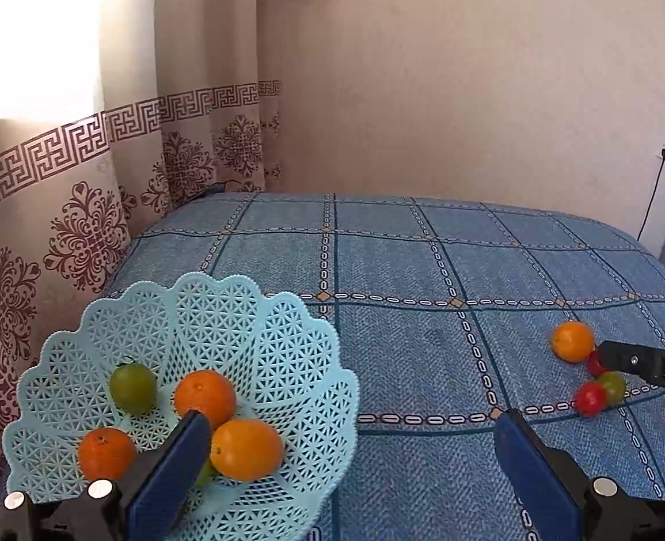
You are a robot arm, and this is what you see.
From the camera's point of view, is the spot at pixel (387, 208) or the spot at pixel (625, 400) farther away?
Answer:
the spot at pixel (387, 208)
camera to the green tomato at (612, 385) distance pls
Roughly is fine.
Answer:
21 cm
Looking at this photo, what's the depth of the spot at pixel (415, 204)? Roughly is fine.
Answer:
55 cm
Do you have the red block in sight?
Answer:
nope
